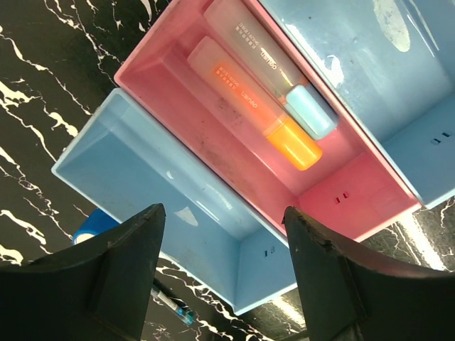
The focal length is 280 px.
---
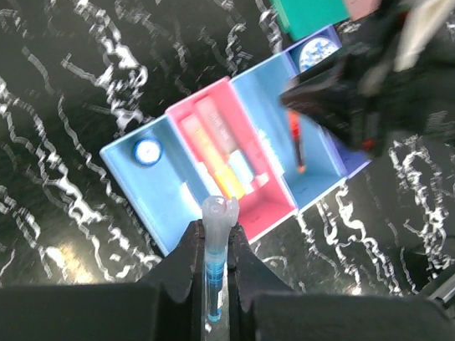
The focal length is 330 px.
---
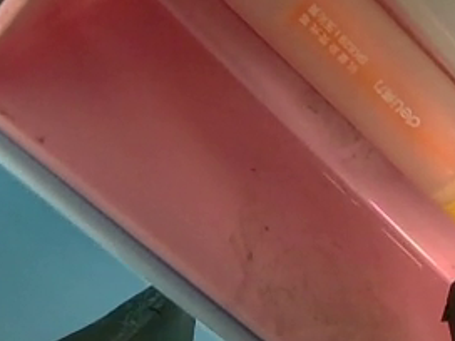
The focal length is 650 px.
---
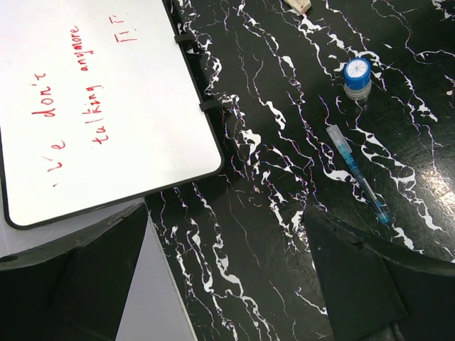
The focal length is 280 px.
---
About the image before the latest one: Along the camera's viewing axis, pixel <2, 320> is 7 inches out.
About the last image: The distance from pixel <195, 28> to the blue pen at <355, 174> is 15 inches.
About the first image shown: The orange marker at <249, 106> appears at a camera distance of 8 inches.
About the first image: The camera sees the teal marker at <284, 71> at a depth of 7 inches.
